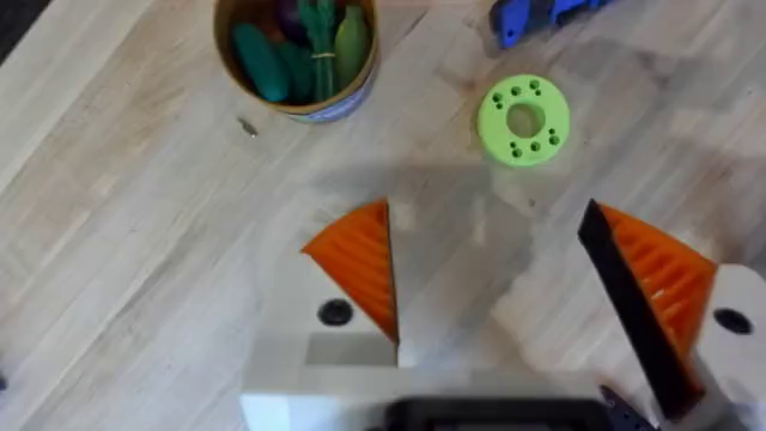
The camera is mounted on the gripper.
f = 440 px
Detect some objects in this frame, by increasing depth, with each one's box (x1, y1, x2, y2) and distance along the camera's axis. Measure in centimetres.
1. green toy vegetable: [232, 23, 291, 102], 37.2 cm
2. green toy vegetable: [335, 5, 370, 89], 38.1 cm
3. green toy vegetable: [298, 0, 338, 102], 38.1 cm
4. green toy vegetable: [275, 41, 314, 104], 40.0 cm
5. green plastic ring: [478, 74, 570, 166], 42.0 cm

